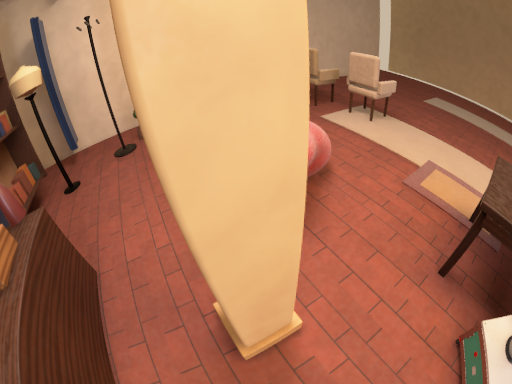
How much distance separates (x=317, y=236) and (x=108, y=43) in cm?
483.6

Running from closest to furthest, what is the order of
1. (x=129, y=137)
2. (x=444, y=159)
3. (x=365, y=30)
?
(x=444, y=159), (x=129, y=137), (x=365, y=30)

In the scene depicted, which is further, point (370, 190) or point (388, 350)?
point (370, 190)

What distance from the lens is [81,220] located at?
2.174 metres

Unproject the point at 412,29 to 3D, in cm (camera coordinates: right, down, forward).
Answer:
(633.4, -657.7, 612.8)

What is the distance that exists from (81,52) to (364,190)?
17.161ft

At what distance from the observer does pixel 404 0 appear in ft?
18.389

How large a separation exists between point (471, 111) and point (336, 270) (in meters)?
6.958

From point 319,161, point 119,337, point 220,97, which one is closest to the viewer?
point 220,97

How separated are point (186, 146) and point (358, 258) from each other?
5.333 feet

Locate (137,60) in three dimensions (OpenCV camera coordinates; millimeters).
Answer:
(-153, -170, 236)

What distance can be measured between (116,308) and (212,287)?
1.372 metres

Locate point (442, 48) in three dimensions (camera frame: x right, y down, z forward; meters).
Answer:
(7.093, -5.458, 5.474)

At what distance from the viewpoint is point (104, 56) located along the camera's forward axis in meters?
3.245

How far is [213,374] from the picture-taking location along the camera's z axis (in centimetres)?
103.3

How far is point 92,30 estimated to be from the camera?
281.1 centimetres

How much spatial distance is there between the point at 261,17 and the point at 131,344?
1.781 m

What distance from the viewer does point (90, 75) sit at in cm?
328.4

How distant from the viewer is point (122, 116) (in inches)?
161.72

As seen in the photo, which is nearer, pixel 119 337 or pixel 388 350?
pixel 388 350

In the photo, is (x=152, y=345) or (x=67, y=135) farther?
(x=67, y=135)

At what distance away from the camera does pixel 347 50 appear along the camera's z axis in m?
6.111

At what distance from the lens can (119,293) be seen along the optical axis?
1.472 m
